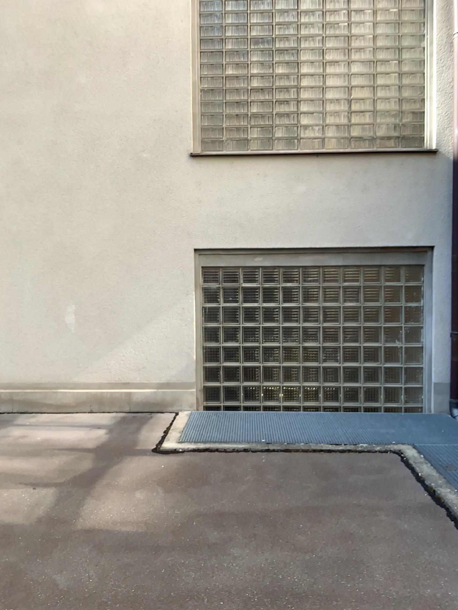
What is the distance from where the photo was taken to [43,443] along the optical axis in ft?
14.0

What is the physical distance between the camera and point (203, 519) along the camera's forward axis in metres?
2.94

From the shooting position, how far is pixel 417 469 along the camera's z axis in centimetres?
362

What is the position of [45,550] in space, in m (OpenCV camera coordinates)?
(-0.95, 1.27, 2.63)

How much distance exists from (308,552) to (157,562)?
29.4 inches

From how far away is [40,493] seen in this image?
3.31m

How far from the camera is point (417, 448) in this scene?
406 cm

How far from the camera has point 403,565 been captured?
245cm

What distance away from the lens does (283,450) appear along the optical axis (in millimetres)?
4105

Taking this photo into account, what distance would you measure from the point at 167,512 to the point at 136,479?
22.6 inches

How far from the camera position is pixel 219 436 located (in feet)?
14.6

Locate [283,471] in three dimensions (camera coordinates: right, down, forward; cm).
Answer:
(38, 120, 366)

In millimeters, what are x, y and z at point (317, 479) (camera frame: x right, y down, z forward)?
(599, 1207, 3514)

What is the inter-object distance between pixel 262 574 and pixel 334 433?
221 centimetres

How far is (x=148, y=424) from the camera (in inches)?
189
